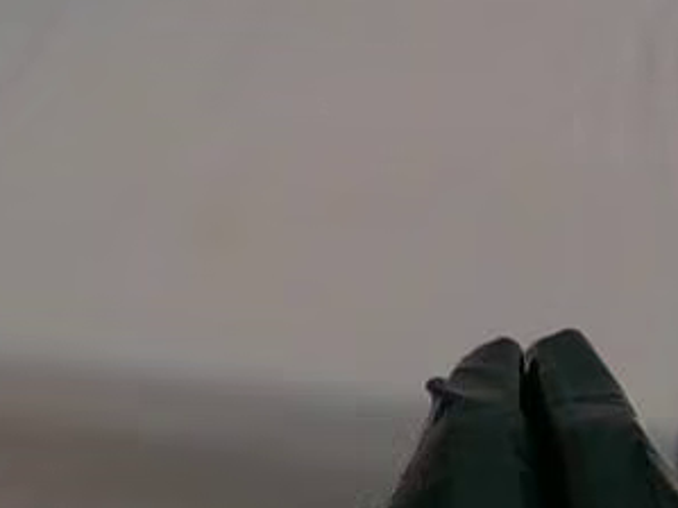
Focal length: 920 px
Estimate depth: the spot at pixel (x=246, y=361). Answer in inches. A rough figure will do. Say it as you would aloud.
Answer:
nineteen inches
Let me know the depth of the spot at pixel (x=422, y=298). Answer in inches. A rough figure will do. Say it as you would aloud.
Answer:
twenty inches
camera to the spot at pixel (x=264, y=416) distance pls
Answer in inches. A rough figure will do. Say it as you would aloud.
Answer:
nineteen inches
